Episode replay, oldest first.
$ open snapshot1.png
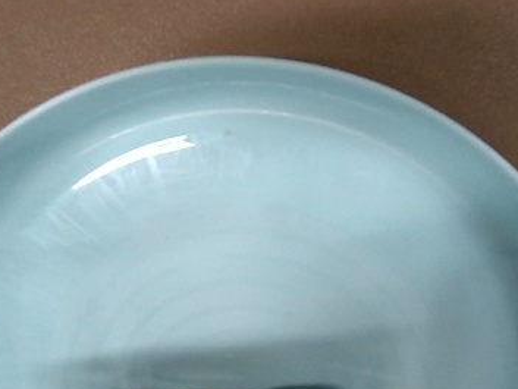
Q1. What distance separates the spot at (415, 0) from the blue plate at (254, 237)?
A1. 6.9cm.

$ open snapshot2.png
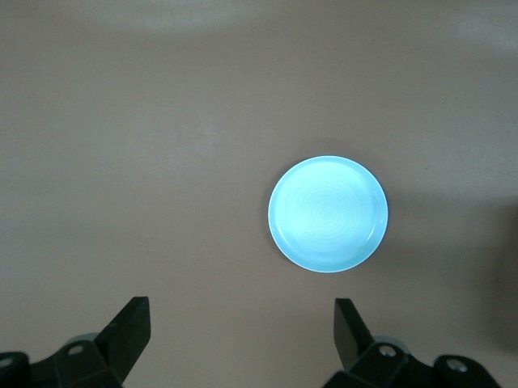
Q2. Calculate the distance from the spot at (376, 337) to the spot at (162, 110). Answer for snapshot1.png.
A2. 7.8cm.

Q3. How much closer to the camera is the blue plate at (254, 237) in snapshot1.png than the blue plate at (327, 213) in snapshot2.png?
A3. 36.3cm.

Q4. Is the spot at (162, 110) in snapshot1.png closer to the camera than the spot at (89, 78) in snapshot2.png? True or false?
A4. True.

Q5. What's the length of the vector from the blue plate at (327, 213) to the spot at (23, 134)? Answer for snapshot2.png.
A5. 54.6cm.

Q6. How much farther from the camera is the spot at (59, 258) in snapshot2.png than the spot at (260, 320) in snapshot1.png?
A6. 41.1cm.

